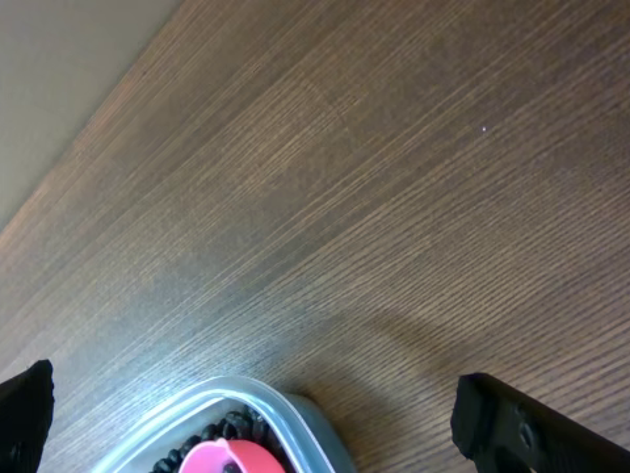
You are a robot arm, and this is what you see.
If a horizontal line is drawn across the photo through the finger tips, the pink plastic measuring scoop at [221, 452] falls below it.
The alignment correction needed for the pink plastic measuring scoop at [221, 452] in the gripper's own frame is 2 cm to the left and 12 cm down.
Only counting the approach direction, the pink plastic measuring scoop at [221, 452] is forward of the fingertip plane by 8 cm.
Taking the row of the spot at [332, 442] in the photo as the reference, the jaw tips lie above it.
